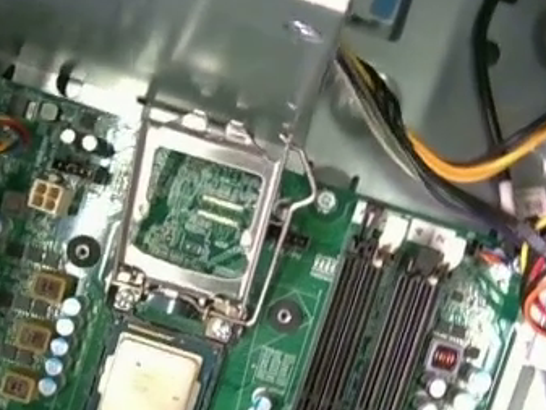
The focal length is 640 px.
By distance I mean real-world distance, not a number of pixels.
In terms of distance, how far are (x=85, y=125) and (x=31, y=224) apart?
4.0cm

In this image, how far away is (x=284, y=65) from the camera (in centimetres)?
12.6

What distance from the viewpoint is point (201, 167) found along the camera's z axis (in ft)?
0.75

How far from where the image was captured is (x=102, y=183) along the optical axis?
0.746 feet

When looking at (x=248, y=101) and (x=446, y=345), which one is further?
(x=446, y=345)

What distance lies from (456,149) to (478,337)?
2.74 inches

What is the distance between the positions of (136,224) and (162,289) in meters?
0.02

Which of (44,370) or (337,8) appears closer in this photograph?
(337,8)

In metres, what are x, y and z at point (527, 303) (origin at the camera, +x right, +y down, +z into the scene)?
(0.083, 0.032, 0.204)

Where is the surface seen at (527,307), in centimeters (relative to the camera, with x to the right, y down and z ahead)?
(8.3, 3.3, 20.5)

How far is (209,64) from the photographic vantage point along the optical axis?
0.15 metres

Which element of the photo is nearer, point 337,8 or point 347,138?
point 337,8

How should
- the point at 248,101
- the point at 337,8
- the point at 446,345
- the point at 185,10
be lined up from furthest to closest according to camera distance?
the point at 446,345 → the point at 248,101 → the point at 185,10 → the point at 337,8

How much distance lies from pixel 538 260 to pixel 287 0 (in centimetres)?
14.2

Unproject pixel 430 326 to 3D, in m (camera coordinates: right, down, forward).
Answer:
(0.056, 0.043, 0.223)

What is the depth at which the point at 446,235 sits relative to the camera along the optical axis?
225 mm

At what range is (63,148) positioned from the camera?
22.8cm

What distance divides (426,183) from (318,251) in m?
0.04

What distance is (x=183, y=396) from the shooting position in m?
0.22

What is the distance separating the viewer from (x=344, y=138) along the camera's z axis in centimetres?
23.9

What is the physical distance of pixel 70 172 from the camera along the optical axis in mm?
221

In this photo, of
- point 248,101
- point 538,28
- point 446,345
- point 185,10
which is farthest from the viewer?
point 538,28

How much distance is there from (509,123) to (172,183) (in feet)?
0.41
